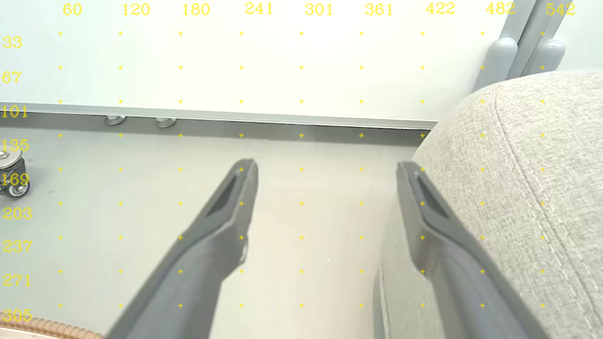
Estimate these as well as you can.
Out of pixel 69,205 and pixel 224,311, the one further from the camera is pixel 69,205.
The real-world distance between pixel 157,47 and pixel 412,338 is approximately 50.5 centimeters.
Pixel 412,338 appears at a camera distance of 24.8 centimeters.
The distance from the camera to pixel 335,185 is 59.7 centimeters.
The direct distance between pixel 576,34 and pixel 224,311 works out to 61.4 centimeters.
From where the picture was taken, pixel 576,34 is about 46.0 centimeters away.
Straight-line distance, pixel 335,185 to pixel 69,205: 43.3 centimeters.
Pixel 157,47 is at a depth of 52.4 centimeters.
